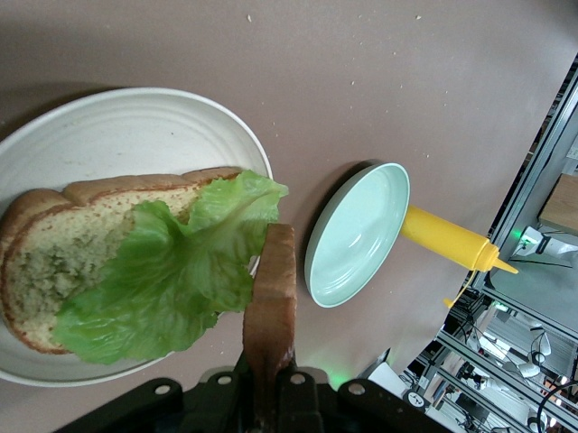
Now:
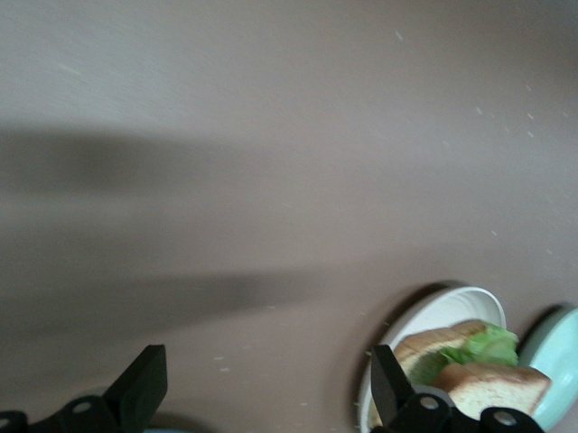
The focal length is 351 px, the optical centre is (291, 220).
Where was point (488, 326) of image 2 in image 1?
[244, 173]
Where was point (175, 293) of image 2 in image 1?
out of view
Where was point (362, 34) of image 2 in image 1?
out of view
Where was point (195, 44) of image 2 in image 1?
out of view
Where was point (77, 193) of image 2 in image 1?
out of view
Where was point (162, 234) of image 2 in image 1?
out of view
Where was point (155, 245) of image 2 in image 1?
out of view
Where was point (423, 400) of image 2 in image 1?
on the gripper
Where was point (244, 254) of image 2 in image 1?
out of view
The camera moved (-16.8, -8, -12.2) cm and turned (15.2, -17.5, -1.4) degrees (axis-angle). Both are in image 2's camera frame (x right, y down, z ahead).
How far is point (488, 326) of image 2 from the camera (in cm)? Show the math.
In image 1: (244, 173)
Lens distortion: small
Without the rotation = (244, 173) rotated by (-15.2, 17.5, 1.4) degrees = (353, 268)
Parallax in x = 353 - 488 = -135 px
Pixels from centre = 353 - 291 = 62 px
Depth = (focal length * move right - pixels from centre * move ahead) / parallax = (351 * (-16.8) - 62 * (-12.2)) / (-135) = (-5896.8 - (-756.4)) / (-135) = -5140.4 / (-135) = 38.1 cm
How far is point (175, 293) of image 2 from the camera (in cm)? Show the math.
In image 1: out of view, so can't triangulate
Depth ≈ 22.4 cm
